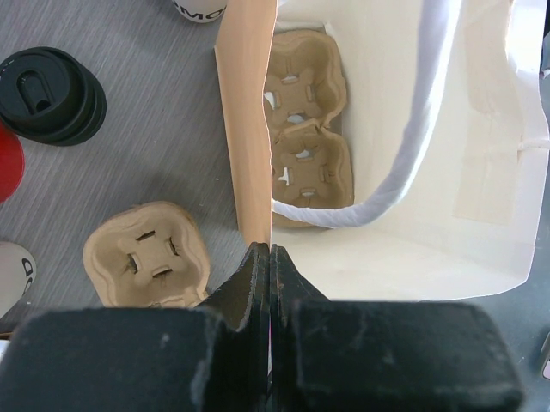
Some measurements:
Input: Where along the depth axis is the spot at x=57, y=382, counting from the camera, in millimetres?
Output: approx. 30 mm
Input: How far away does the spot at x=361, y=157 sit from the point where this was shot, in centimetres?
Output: approx. 36.5 cm
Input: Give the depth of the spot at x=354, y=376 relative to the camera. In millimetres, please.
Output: approx. 30 mm
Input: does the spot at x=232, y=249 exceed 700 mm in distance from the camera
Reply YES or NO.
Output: NO
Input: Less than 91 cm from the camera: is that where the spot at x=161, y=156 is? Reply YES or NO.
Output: YES
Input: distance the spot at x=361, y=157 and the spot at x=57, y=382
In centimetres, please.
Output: approx. 36.0 cm
